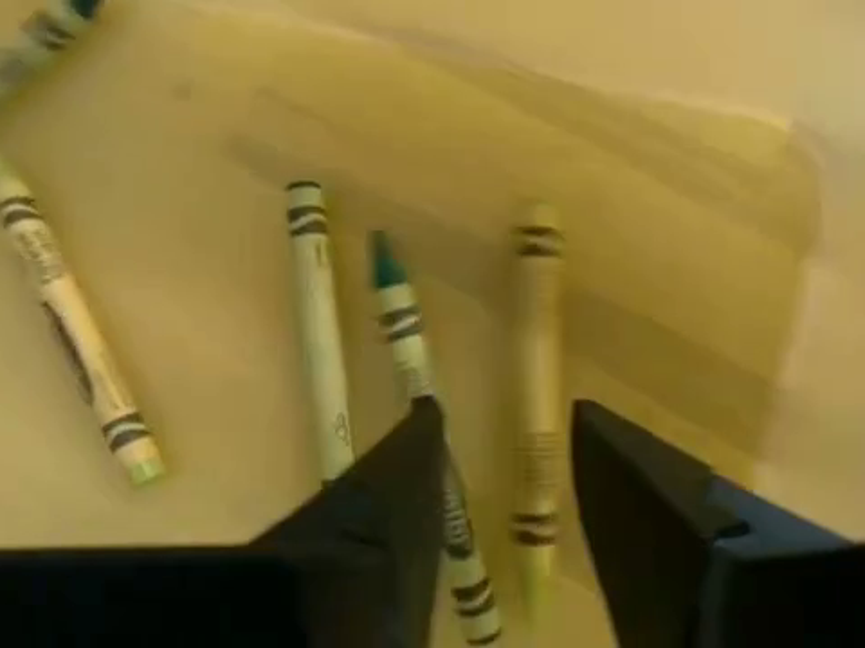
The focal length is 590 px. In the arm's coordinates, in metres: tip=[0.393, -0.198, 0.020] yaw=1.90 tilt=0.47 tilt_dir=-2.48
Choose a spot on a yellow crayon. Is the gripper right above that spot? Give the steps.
Yellow crayon: pixel (536, 360)
Spot straight below the gripper: (525, 413)
Offset right in the image ≈ 0.003 m
Offset up in the image ≈ 0.012 m
Image right, in the arm's axes = (cos(yaw), sin(yaw)) = (cos(1.90), sin(1.90)) = (-0.323, 0.946)
Image up, in the arm's axes = (-sin(yaw), cos(yaw)) = (-0.946, -0.323)
Move = offset right × image right + offset up × image up = 0.003 × (-0.323, 0.946) + 0.012 × (-0.946, -0.323) = (-0.012, -0.001) m
New position = tip + move = (0.393, -0.198) + (-0.012, -0.001) = (0.381, -0.199) m
Distance to move = √((-0.012)² + (-0.001)²) = 0.012 m
Lined up (within 0.02 m)? 0.012 < 0.02, so yes
